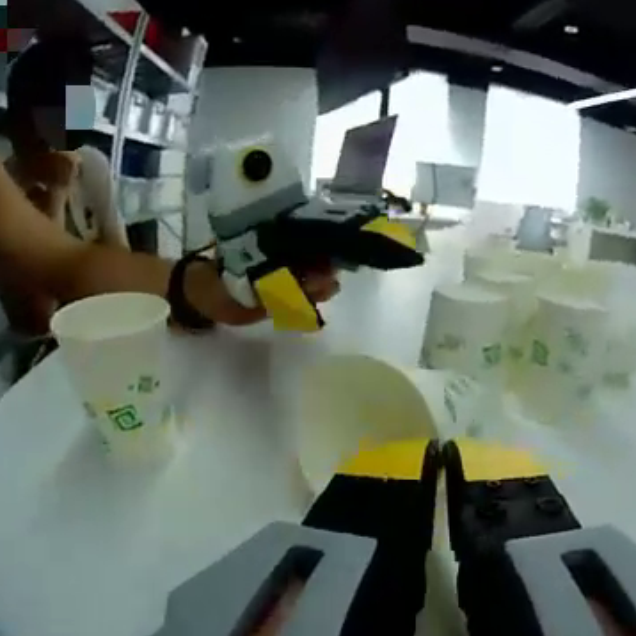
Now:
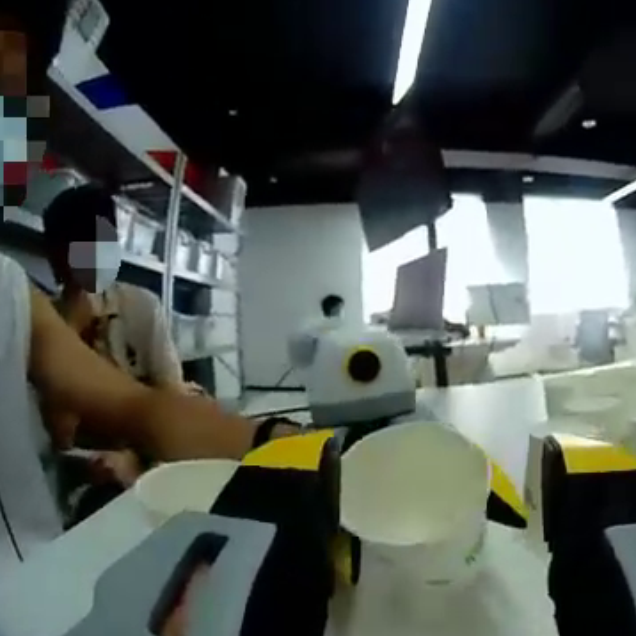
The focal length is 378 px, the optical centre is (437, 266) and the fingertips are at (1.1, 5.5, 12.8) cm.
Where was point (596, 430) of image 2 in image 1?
[499, 298]
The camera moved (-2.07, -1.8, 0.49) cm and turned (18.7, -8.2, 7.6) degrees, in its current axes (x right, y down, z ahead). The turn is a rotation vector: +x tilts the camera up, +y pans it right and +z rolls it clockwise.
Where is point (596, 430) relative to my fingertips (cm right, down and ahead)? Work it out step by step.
Match in image 1: (499, 298)
Lens distortion: too large to triangulate
Depth ≈ 22.4 cm
Right of the camera ≈ 10.8 cm
Down from the camera ≈ 11.2 cm
Offset = (right, down, depth) − fingertips = (10.8, 11.2, 22.4) − (1.1, 5.5, 12.8) = (9.7, 5.7, 9.6) cm
Between the fingers? no
